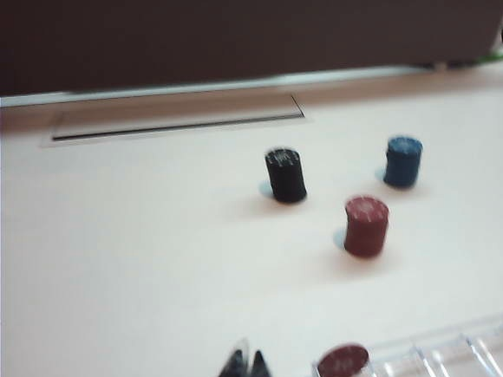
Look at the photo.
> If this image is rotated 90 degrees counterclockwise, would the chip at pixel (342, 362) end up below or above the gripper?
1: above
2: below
1
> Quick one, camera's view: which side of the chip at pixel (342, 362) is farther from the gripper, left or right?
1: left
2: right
2
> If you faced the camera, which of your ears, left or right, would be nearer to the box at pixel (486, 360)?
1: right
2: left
2
